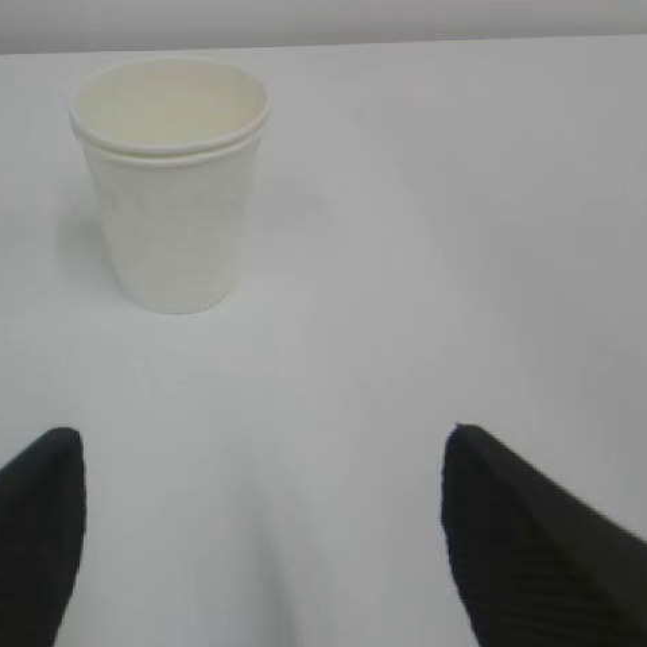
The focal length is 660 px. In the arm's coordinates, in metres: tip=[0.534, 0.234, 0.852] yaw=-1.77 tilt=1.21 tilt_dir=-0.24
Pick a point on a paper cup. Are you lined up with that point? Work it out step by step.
Paper cup: pixel (171, 182)
Going straight down, the gripper lands: below the image
Offset right in the image ≈ -0.028 m
Offset up in the image ≈ 0.126 m
Image right, in the arm's axes = (cos(yaw), sin(yaw)) = (cos(-1.77), sin(-1.77)) = (-0.198, -0.980)
Image up, in the arm's axes = (-sin(yaw), cos(yaw)) = (0.980, -0.198)
Move = offset right × image right + offset up × image up = -0.028 × (-0.198, -0.980) + 0.126 × (0.980, -0.198) = (0.129, 0.002) m
Goal = tip + move = (0.534, 0.234) + (0.129, 0.002) = (0.663, 0.236) m
Length of the move = √(0.129² + 0.002²) = 0.129 m
Lined up (within 0.02 m)? 0.129 ≥ 0.02, so no
